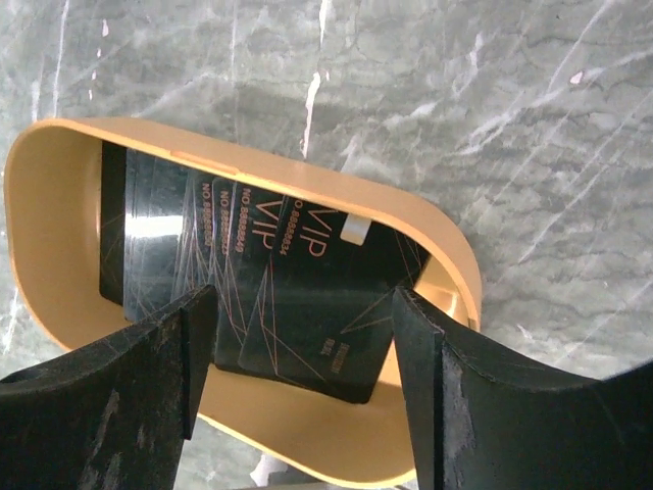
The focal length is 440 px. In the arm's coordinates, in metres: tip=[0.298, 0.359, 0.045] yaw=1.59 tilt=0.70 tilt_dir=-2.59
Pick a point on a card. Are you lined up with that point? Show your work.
Card: pixel (341, 260)
Where the gripper would land if it went straight down: (327, 279)
Error right in the picture ≈ 0.005 m
Error up in the picture ≈ 0.007 m
Picture right, in the arm's axes = (cos(yaw), sin(yaw)) = (cos(1.59), sin(1.59)) = (-0.019, 1.000)
Picture up, in the arm's axes = (-sin(yaw), cos(yaw)) = (-1.000, -0.019)
Move = error right × picture right + error up × picture up = 0.005 × (-0.019, 1.000) + 0.007 × (-1.000, -0.019) = (-0.007, 0.005) m
New position = tip + move = (0.298, 0.359) + (-0.007, 0.005) = (0.291, 0.364) m
Distance to move = √((-0.007)² + 0.005²) = 0.009 m
Lined up (within 0.02 m)? 0.009 < 0.02, so yes
